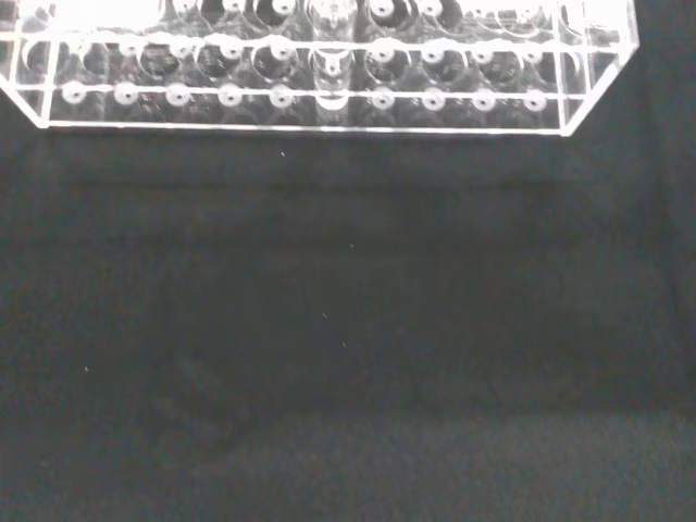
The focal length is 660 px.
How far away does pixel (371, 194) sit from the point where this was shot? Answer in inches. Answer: Roughly 12.0 in.
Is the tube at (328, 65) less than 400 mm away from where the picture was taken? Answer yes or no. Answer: Yes.
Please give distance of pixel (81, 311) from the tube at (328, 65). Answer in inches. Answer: Roughly 5.9 in.
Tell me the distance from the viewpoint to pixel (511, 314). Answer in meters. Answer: Roughly 0.294 m.
